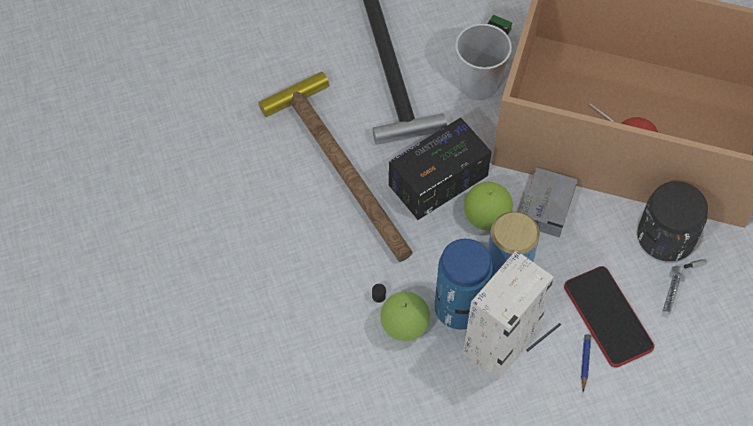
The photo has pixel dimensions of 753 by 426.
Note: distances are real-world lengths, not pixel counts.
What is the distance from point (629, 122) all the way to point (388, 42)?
396 millimetres

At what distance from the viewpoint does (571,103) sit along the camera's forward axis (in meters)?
1.975

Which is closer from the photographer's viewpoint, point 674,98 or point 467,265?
point 467,265

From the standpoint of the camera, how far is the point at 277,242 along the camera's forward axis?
6.095 ft

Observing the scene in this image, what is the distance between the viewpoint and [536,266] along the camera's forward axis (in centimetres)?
165.1

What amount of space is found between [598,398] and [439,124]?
0.477 m

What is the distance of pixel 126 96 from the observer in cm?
198.4

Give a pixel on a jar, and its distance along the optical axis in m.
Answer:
(672, 221), 1.768 m

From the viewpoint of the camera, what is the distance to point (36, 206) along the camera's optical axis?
188.7 cm

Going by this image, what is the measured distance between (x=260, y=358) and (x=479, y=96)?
21.03 inches

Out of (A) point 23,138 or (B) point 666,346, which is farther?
(A) point 23,138

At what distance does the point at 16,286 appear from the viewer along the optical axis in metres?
1.822

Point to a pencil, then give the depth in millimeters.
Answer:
(585, 359), 1759 millimeters

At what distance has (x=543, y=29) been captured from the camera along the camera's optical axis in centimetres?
201.9

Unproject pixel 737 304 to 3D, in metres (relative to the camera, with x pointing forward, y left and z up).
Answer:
(1.811, -0.509, -0.130)

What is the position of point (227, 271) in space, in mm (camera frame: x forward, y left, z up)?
(1835, 213, -83)

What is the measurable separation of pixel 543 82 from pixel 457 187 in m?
0.248

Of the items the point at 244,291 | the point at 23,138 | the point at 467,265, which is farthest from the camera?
the point at 23,138

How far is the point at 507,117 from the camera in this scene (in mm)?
1808
